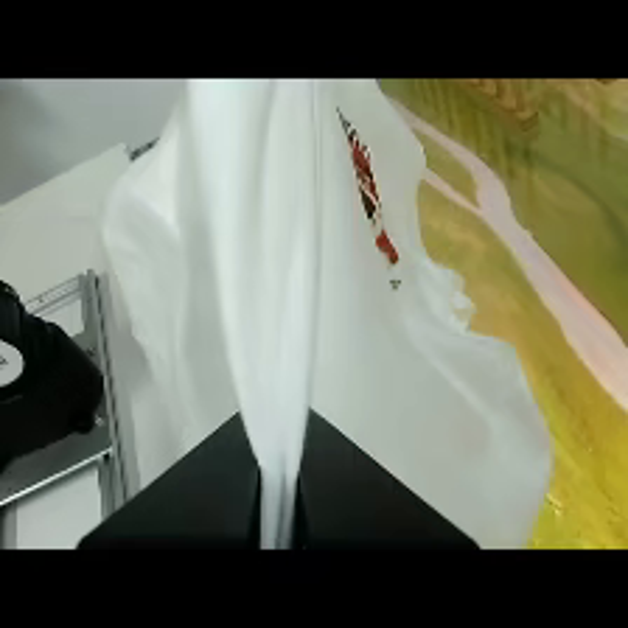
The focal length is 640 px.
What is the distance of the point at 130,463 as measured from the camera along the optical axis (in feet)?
2.056

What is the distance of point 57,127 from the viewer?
1.125 meters

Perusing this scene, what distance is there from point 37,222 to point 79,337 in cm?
37.1

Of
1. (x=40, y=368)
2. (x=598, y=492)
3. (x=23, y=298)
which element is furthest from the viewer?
(x=23, y=298)

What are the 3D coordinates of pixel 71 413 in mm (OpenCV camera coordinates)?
(-205, 66, 654)

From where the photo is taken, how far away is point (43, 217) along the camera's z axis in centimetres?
105.6

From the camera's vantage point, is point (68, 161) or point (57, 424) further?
point (68, 161)

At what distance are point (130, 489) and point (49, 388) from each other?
0.128 metres

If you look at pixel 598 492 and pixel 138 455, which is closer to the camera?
pixel 598 492

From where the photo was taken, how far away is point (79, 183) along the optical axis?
1091 millimetres

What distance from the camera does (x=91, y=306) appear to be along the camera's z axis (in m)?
0.811

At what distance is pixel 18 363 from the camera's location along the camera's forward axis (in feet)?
1.977

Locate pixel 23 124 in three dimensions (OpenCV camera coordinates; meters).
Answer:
(-0.433, -0.390, 1.121)

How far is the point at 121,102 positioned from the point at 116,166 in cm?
11.0

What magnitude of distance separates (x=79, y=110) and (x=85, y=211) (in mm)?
214

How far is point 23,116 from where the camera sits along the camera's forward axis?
1109mm

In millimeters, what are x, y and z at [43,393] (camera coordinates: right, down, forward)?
(-223, 44, 626)

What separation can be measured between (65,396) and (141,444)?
0.296 feet

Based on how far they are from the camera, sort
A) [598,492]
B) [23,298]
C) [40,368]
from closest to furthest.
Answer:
[598,492] → [40,368] → [23,298]

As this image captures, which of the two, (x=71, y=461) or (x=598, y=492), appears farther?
(x=71, y=461)

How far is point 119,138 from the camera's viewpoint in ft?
3.712

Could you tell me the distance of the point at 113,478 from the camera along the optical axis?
2.040ft

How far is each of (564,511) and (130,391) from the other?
442 millimetres
